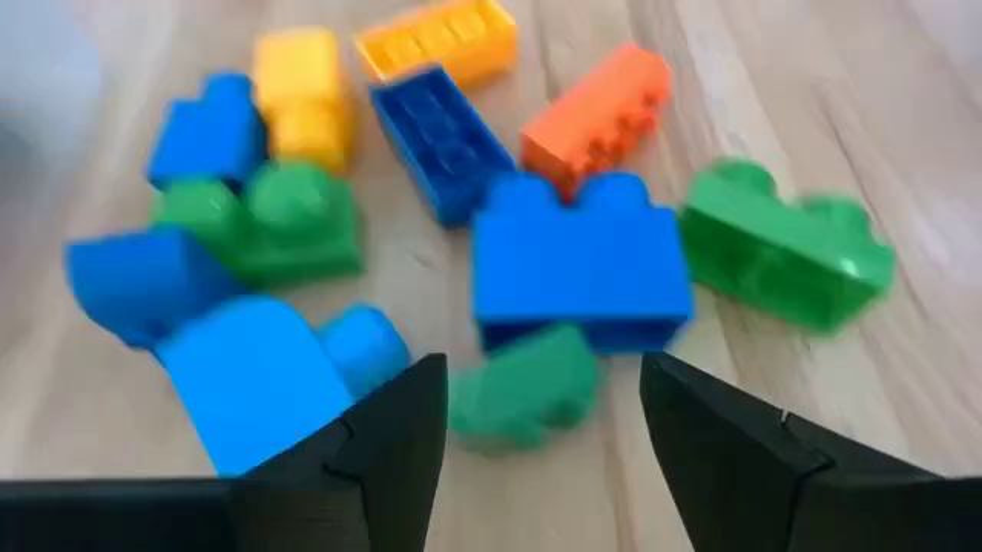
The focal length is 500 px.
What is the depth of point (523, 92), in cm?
23.4
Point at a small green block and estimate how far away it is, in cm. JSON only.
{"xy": [522, 394], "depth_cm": 14.2}
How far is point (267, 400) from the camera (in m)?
0.137
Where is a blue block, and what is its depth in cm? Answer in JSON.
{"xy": [580, 264], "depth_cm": 15.8}
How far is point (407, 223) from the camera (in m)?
0.202
